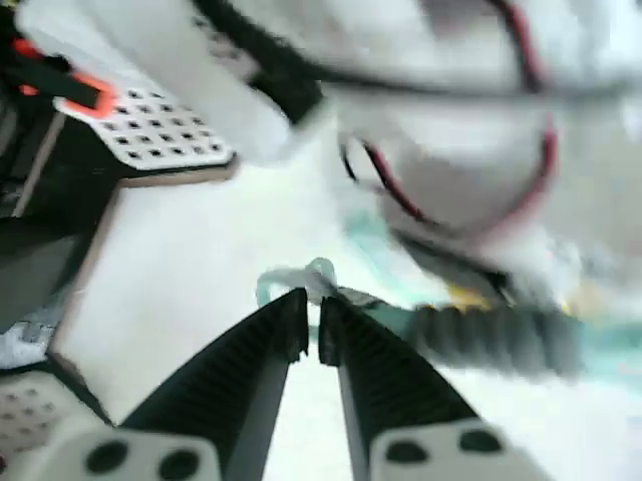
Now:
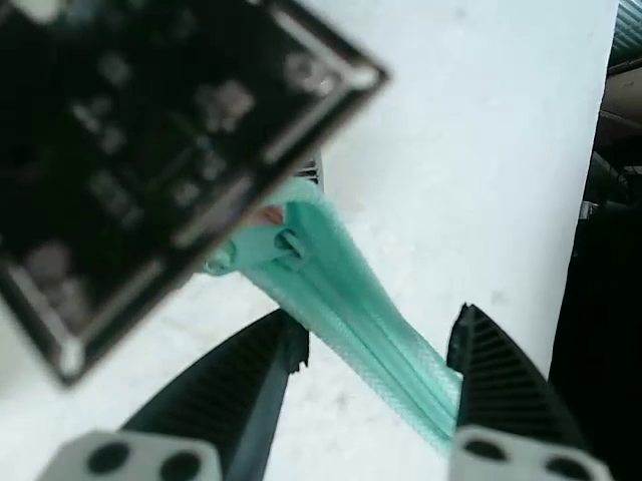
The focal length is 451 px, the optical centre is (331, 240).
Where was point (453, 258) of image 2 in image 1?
[593, 379]
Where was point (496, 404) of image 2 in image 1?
on the gripper
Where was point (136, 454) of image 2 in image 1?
on the gripper
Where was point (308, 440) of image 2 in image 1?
out of view
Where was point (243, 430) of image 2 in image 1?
on the gripper
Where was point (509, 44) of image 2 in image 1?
out of view
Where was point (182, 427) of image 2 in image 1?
on the gripper
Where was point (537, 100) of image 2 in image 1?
out of view
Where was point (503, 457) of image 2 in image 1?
on the gripper
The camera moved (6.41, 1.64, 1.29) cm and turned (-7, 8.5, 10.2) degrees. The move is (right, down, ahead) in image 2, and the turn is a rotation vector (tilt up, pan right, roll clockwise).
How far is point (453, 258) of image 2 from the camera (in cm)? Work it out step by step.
In image 1: (593, 379)
Lens distortion: small
Corrected for the turn = (593, 379) rotated by (7, -8.5, -10.2) degrees = (519, 275)
Parallax in x = 519 - 453 = 66 px
Pixels from centre = 519 - 331 = 188 px
Depth = (focal length · move right - pixels from centre · move ahead) / parallax = (451 · 6.41 - 188 · 1.29) / 66 = (2890.91 - 242.52) / 66 = 2648.39 / 66 = 40.1 cm
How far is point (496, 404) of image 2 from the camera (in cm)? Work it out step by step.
In image 1: it moves with the camera, so can't triangulate
Depth ≈ 9.2 cm
